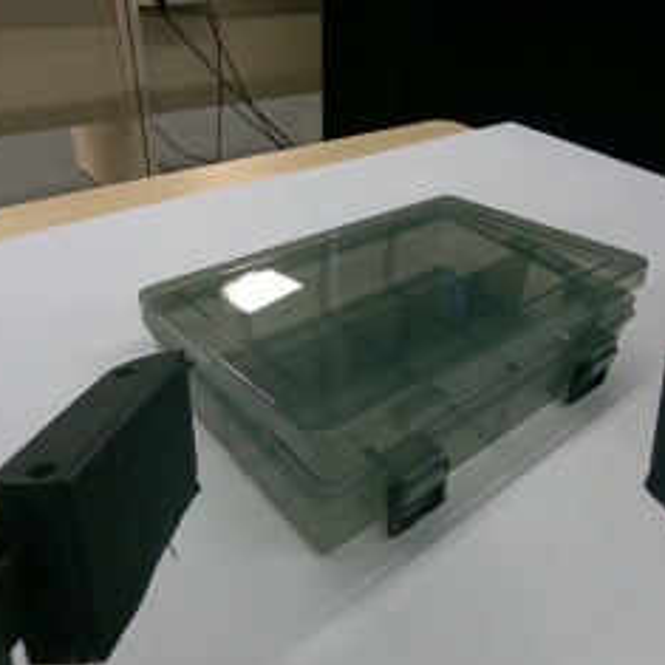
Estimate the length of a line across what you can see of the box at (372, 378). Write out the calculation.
Actual size ≈ 20.3 cm
Edges: (210, 429), (632, 298)
Size in the image = √((632 − 210)² + (429 − 298)²) = 442 px
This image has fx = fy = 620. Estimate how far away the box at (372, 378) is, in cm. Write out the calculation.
Depth = focal length × actual size ÷ size in the image = 620 × 20.3 ÷ 442 = 28.5 cm
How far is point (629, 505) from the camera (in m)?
0.25
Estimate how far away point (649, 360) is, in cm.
33.3
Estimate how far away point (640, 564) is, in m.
0.23
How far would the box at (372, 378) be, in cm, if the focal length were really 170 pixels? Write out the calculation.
Depth = focal length × actual size ÷ size in the image = 170 × 20.3 ÷ 442 = 7.8 cm
